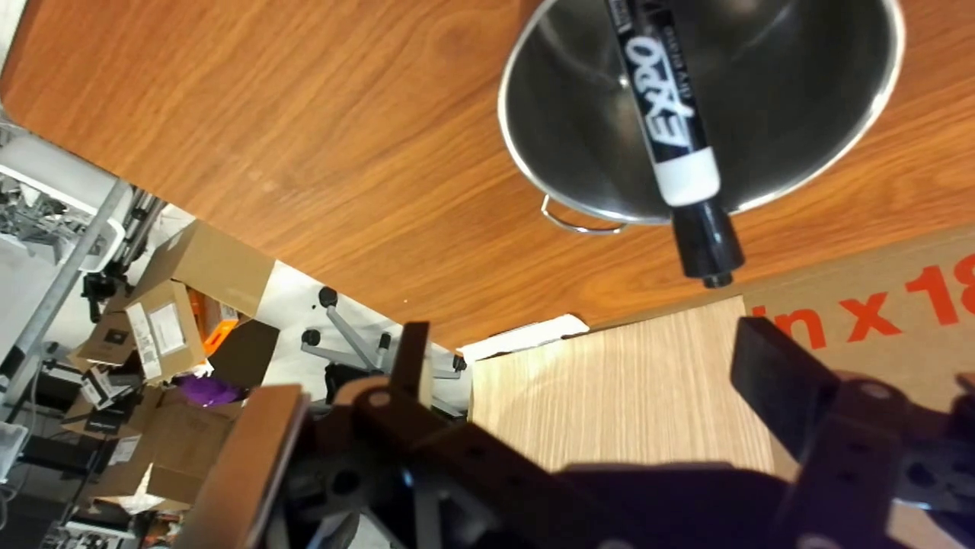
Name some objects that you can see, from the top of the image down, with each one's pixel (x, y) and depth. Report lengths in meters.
- metal bowl: [784, 89], 0.170 m
- open cardboard box: [202, 258], 1.449 m
- flat brown cardboard: [902, 316], 0.270 m
- orange object: [219, 319], 1.486 m
- flat brown cardboard: [111, 341], 2.070 m
- light wooden board: [656, 390], 0.351 m
- purple plastic bag: [206, 391], 2.183 m
- flat brown cardboard: [75, 420], 2.669 m
- flat brown cardboard: [182, 441], 2.501 m

